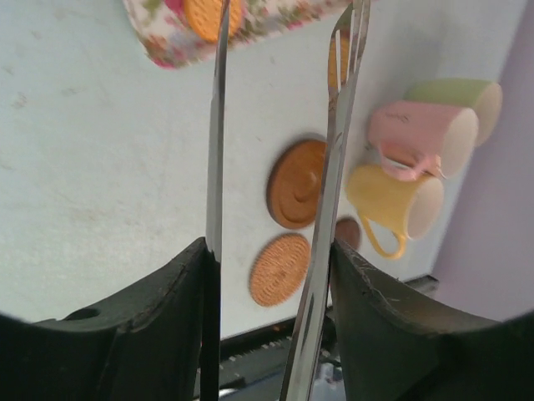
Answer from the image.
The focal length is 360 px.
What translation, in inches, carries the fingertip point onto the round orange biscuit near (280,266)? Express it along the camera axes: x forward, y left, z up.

[11.8, -0.3, -2.5]

